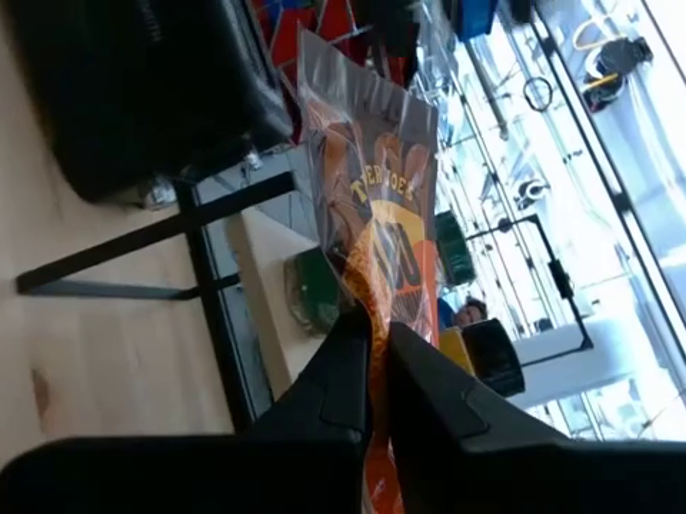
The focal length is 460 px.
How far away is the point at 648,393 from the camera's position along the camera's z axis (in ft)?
10.347

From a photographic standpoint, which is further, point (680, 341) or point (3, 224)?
point (680, 341)

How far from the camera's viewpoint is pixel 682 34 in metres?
3.136

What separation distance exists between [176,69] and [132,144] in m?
0.064

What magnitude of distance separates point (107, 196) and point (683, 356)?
3.655 m

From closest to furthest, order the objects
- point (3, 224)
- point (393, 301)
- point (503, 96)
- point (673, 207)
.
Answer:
point (393, 301), point (3, 224), point (673, 207), point (503, 96)

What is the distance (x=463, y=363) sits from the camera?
0.824 feet

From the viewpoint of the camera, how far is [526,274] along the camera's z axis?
3353mm

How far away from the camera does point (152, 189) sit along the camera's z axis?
37.5cm

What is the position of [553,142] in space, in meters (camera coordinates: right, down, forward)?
(1.562, -0.854, 3.467)

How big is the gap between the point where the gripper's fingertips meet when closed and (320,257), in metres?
0.177

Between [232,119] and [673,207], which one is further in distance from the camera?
[673,207]

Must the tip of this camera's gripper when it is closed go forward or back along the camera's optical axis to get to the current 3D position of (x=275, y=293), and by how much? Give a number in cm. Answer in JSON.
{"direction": "forward", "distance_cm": 14.5}

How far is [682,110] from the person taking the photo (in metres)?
3.151

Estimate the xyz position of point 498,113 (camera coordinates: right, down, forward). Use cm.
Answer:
(120.0, -111.5, 362.2)

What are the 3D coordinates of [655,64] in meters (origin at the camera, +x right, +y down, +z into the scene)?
(2.191, -1.351, 3.289)

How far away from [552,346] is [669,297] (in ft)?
2.612

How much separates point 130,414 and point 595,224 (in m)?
3.604

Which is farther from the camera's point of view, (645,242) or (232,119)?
(645,242)

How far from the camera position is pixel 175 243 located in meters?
0.473

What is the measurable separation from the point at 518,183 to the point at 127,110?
11.762 ft

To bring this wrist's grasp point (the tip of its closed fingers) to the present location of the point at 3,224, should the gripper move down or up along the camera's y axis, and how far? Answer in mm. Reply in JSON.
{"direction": "up", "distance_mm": 39}

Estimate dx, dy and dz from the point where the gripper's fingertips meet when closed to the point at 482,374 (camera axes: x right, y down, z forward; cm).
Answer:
(6.7, 4.4, 14.2)

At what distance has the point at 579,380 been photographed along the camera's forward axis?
328.0 centimetres

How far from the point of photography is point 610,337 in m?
3.242

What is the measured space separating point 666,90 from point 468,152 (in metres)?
1.371

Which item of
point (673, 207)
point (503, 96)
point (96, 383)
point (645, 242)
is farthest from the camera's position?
point (503, 96)
